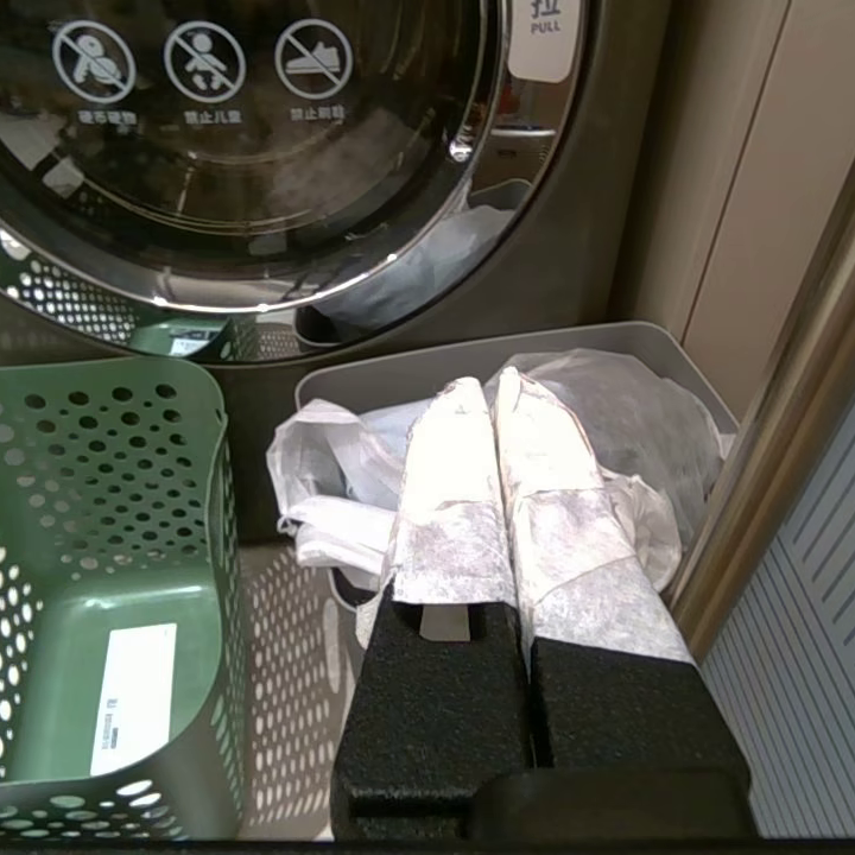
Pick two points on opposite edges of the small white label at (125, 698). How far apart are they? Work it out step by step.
Actual size ≈ 7.6 cm
Opposite edges: (99, 694), (171, 705)
Apparent size = sqrt((171 - 99)^2 + (705 - 694)^2) = 73 px
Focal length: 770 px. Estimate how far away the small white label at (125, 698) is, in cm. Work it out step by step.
Distance = focal length * actual size / apparent size = 770 * 7.6 / 73 = 80.2 cm
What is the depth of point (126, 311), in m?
0.642
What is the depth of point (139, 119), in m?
0.546
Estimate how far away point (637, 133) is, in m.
0.614
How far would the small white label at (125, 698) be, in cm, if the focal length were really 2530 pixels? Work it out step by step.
Distance = focal length * actual size / apparent size = 2530 * 7.6 / 73 = 263.4 cm
